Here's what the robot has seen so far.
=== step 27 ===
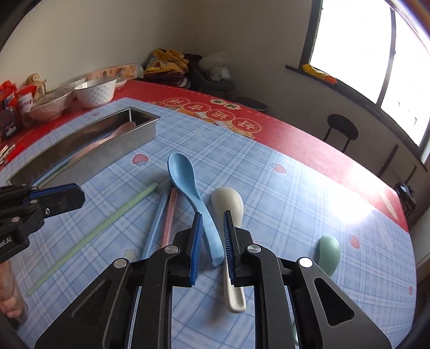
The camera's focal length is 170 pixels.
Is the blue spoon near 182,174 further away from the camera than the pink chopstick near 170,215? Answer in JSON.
{"answer": true}
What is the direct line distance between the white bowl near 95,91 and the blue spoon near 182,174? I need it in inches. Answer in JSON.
{"answer_in": 15.4}
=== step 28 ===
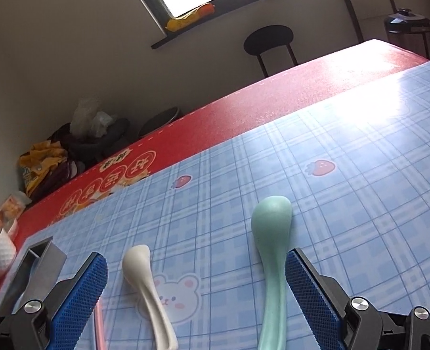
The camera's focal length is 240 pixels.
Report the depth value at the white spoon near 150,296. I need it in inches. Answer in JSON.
{"answer_in": 7.3}
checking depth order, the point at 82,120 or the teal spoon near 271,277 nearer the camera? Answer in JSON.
{"answer": "teal spoon near 271,277"}
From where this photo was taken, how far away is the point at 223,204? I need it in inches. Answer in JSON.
{"answer_in": 9.9}
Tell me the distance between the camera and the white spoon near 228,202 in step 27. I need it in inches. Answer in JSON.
{"answer_in": 6.9}
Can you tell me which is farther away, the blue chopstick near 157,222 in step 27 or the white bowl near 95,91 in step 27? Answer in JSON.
{"answer": "white bowl"}
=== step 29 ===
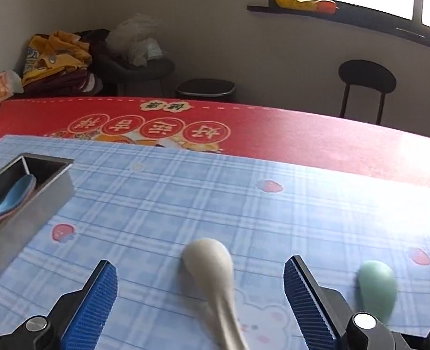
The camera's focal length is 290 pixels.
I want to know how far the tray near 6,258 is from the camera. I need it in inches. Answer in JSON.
{"answer_in": 8.0}
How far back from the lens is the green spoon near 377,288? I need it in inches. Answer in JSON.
{"answer_in": 7.1}
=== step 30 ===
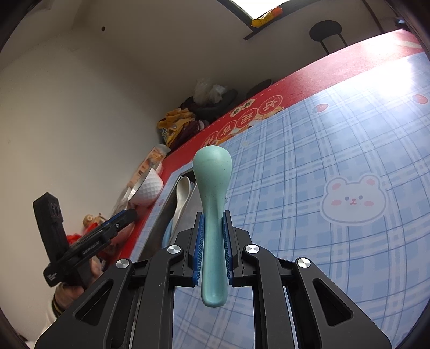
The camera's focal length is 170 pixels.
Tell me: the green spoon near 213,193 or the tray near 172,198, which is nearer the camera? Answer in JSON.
{"answer": "green spoon"}
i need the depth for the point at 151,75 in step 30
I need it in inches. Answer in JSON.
{"answer_in": 45.2}
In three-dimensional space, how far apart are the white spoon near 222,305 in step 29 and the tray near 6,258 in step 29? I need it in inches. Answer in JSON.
{"answer_in": 7.6}
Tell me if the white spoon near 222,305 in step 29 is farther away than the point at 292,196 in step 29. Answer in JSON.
{"answer": false}
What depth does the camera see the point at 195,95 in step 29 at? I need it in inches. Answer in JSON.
{"answer_in": 40.8}
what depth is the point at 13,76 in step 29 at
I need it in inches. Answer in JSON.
{"answer_in": 26.9}
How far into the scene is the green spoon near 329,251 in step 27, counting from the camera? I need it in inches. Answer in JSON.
{"answer_in": 5.5}
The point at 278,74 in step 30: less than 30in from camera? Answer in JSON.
{"answer": false}
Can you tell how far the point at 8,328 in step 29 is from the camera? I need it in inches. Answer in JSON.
{"answer_in": 6.1}
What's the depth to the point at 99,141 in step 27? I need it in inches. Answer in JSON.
{"answer_in": 8.7}
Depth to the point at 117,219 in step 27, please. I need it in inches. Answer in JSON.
{"answer_in": 6.0}
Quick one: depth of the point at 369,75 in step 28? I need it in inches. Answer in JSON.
{"answer_in": 12.3}
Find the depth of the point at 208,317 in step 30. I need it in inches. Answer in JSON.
{"answer_in": 5.0}
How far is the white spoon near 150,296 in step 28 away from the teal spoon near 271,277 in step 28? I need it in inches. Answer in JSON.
{"answer_in": 4.1}
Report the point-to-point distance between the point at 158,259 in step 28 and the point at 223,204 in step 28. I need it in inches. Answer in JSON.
{"answer_in": 3.4}
